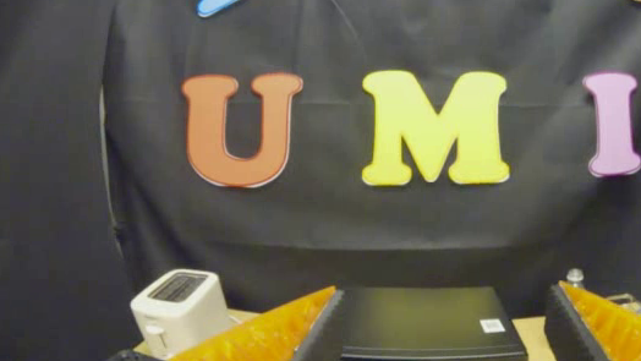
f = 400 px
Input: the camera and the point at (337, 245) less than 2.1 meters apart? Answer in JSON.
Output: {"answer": true}
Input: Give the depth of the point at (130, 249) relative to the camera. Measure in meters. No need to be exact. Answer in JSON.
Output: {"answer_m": 1.07}
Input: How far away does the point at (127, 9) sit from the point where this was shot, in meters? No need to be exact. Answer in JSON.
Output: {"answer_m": 1.06}
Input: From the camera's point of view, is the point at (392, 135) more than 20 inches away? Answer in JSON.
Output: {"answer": true}
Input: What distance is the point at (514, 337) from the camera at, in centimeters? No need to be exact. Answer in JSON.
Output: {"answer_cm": 44}
